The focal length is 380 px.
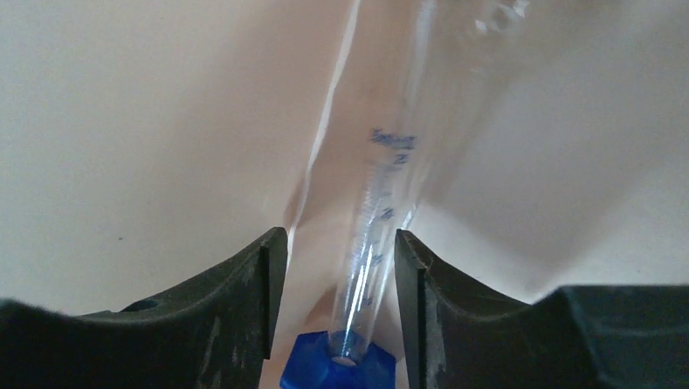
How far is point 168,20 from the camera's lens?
7.10 inches

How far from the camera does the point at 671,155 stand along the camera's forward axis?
4.38 inches

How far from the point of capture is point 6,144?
0.233 metres

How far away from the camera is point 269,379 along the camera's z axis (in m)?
0.196

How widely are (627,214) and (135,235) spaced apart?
25.1 centimetres

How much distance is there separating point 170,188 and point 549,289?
0.623 feet

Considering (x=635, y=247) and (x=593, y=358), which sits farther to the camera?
(x=635, y=247)

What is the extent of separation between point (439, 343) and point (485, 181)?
0.089 metres

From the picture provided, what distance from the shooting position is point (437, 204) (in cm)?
16.1

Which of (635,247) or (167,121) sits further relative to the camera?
(167,121)

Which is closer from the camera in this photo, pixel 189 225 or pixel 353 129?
pixel 353 129

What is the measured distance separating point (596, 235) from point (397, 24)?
10.0 centimetres

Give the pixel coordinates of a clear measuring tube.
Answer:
(389,186)

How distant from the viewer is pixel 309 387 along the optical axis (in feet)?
0.518

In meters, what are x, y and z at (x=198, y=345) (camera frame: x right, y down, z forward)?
(-0.026, 0.027, 0.068)

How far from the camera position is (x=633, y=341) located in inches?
1.23

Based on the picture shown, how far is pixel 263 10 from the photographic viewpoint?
144mm

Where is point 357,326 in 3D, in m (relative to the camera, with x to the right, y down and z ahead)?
(0.006, 0.061, 0.175)
